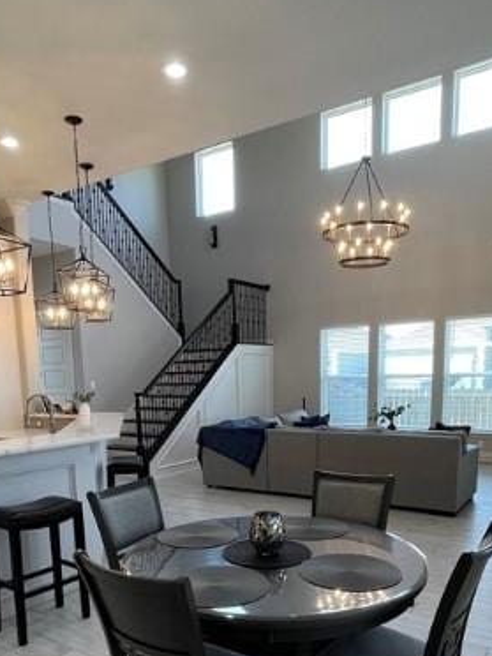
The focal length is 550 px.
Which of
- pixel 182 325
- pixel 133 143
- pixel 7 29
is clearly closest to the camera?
pixel 7 29

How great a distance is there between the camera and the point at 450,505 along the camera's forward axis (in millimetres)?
5222

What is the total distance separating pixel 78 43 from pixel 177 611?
129 inches

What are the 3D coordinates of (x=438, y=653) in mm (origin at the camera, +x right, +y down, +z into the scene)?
(598, 1004, 1543)

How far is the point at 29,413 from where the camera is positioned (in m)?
5.83

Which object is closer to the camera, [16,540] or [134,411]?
[16,540]

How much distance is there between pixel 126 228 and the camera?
976cm

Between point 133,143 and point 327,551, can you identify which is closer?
point 327,551

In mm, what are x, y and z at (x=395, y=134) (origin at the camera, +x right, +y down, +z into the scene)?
(2312, -2807, 9635)

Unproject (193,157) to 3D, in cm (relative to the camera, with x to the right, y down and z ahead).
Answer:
(-102, -298, 1141)

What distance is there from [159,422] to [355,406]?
3.44 metres

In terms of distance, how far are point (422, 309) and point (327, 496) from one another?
672cm

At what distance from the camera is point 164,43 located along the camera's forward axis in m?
3.60

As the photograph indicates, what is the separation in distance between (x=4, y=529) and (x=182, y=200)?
9096 millimetres

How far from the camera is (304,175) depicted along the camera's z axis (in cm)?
1030

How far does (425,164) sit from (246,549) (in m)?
8.27

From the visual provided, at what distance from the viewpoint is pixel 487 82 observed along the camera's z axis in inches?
351

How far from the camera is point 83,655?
2.65 meters

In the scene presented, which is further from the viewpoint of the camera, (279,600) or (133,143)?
(133,143)

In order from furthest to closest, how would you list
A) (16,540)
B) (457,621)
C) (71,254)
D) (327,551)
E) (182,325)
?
(182,325) → (71,254) → (16,540) → (327,551) → (457,621)

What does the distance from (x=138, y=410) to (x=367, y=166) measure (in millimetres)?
5193

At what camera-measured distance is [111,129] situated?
4.71 m

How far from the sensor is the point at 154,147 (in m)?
5.10
